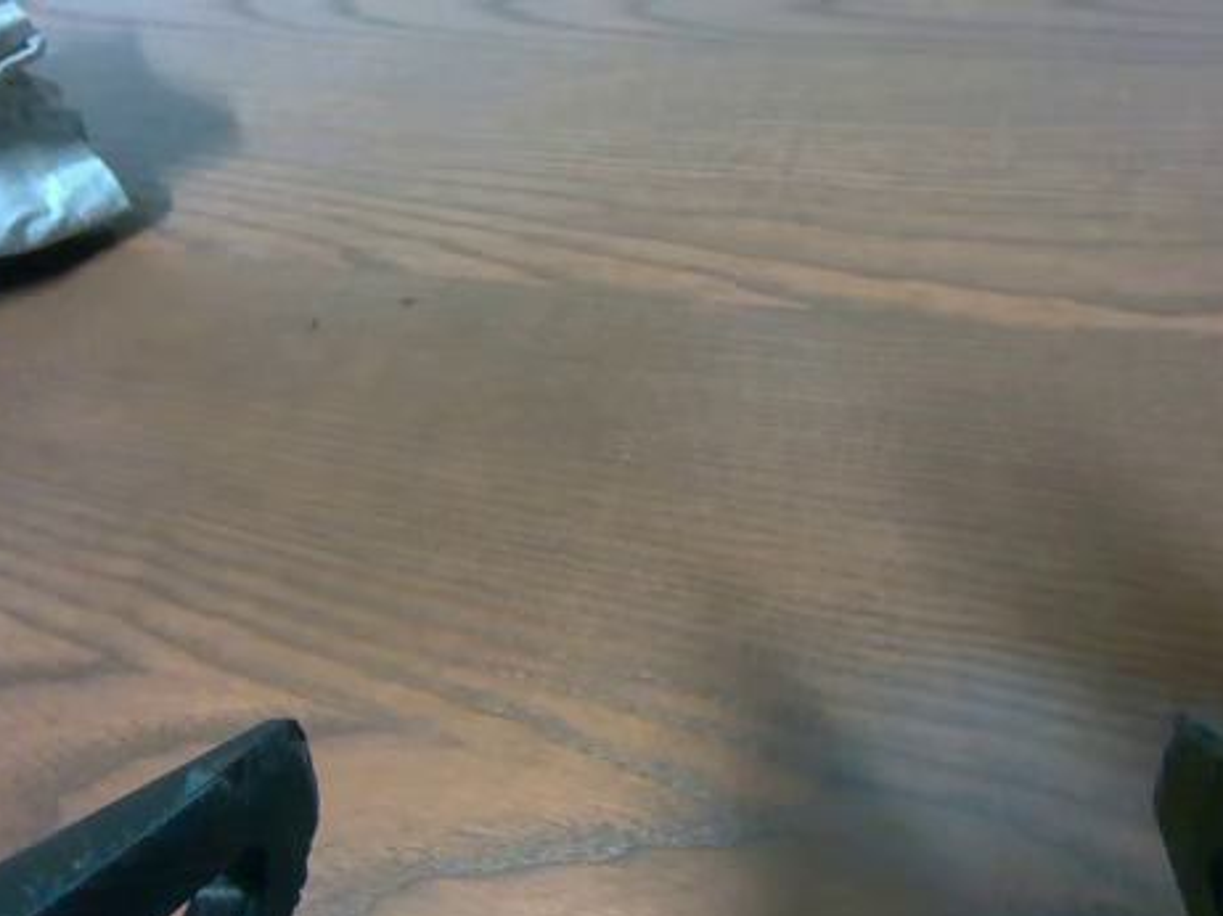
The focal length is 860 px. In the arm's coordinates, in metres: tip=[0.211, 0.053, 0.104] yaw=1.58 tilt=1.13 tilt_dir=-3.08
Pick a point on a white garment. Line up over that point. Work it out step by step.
White garment: pixel (3, 186)
Spot straight below the gripper: below the image
Offset right in the image ≈ -0.313 m
Offset up in the image ≈ 0.285 m
Image right, in the arm's axes = (cos(yaw), sin(yaw)) = (cos(1.58), sin(1.58)) = (-0.009, 1.000)
Image up, in the arm's axes = (-sin(yaw), cos(yaw)) = (-1.000, -0.009)
Move = offset right × image right + offset up × image up = -0.313 × (-0.009, 1.000) + 0.285 × (-1.000, -0.009) = (-0.282, -0.316) m
New position = tip + move = (0.211, 0.053) + (-0.282, -0.316) = (-0.071, -0.263) m
Length of the move = √((-0.282)² + (-0.316)²) = 0.424 m
Already lined up (within 0.02 m)? 0.424 ≥ 0.02, so no
